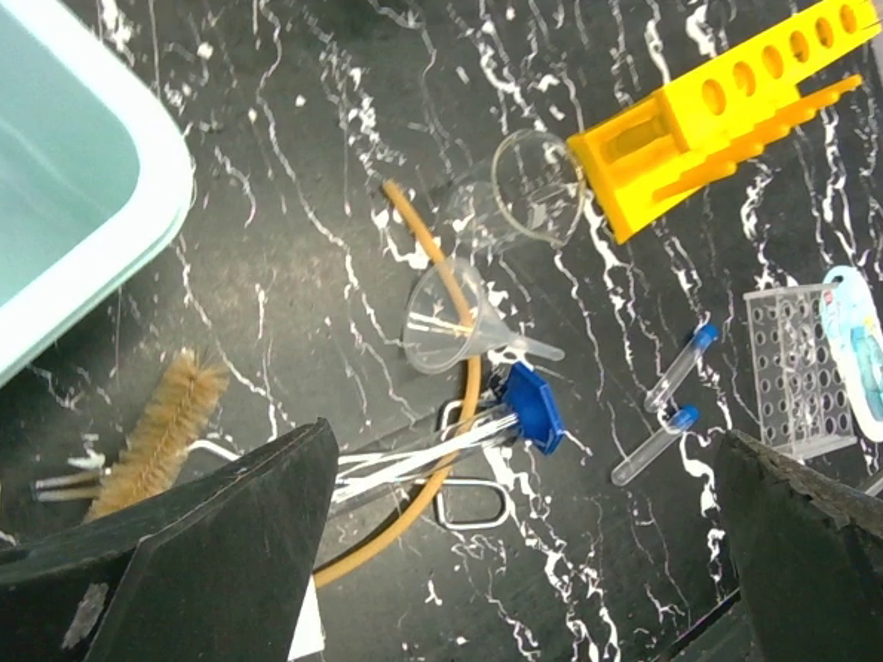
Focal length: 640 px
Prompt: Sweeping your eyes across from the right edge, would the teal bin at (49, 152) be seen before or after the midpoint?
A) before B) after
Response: B

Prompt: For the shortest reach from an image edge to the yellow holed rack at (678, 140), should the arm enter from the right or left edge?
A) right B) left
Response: A

